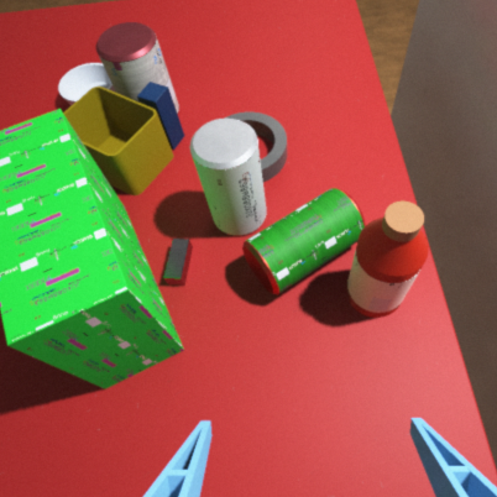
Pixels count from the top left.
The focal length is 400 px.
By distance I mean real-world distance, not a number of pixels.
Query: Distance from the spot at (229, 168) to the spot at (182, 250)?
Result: Roughly 12.3 centimetres
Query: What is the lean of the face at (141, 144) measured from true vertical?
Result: Roughly 0°
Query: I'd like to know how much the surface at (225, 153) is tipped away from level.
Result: Roughly 0°
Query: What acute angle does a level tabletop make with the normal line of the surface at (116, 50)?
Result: Roughly 89°
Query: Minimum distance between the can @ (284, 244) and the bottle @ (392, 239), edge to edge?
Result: Roughly 1.9 centimetres
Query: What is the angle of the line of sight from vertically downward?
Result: Roughly 32°
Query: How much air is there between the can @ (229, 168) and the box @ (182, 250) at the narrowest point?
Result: Roughly 3.8 centimetres
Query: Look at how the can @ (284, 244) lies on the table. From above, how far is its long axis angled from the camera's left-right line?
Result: Roughly 33°
